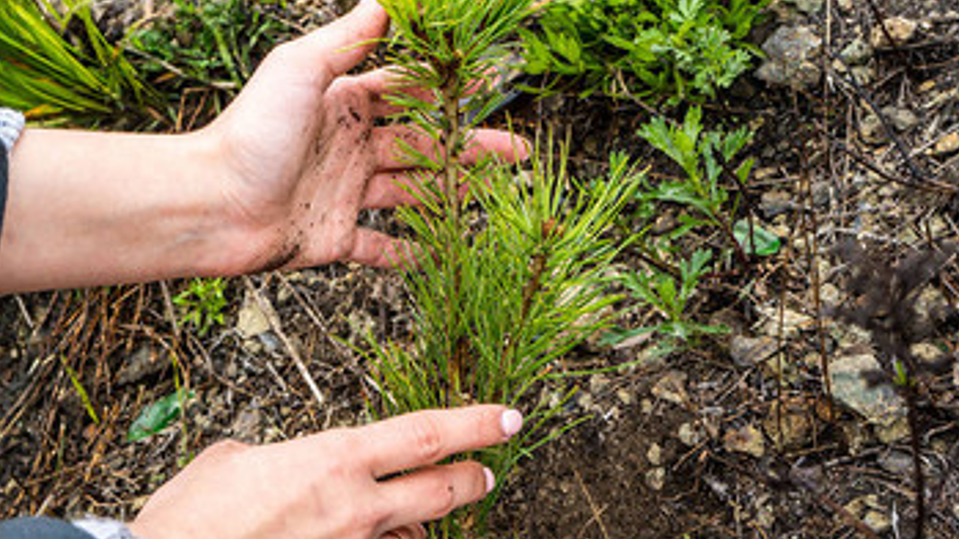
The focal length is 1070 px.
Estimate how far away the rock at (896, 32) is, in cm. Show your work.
Edges: (869, 36), (918, 26)
Actual size ≈ 2.7 cm
Apparent size = sqrt((918 - 869)^2 + (36 - 26)^2) = 50 px
Depth = focal length * actual size / apparent size = 1070 * 2.7 / 50 = 57.8 cm
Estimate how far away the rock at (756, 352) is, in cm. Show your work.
Edges: (728, 348), (777, 350)
Actual size ≈ 2.6 cm
Apparent size = sqrt((777 - 728)^2 + (350 - 348)^2) = 49 px
Depth = focal length * actual size / apparent size = 1070 * 2.6 / 49 = 56.8 cm
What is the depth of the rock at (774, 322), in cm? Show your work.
Edges: (757, 310), (812, 321)
Actual size ≈ 3.0 cm
Apparent size = sqrt((812 - 757)^2 + (321 - 310)^2) = 56 px
Depth = focal length * actual size / apparent size = 1070 * 3.0 / 56 = 57.3 cm
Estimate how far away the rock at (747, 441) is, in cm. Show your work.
Edges: (723, 441), (766, 441)
Actual size ≈ 2.2 cm
Apparent size = 766 - 723 = 43 px
Depth = focal length * actual size / apparent size = 1070 * 2.2 / 43 = 54.7 cm
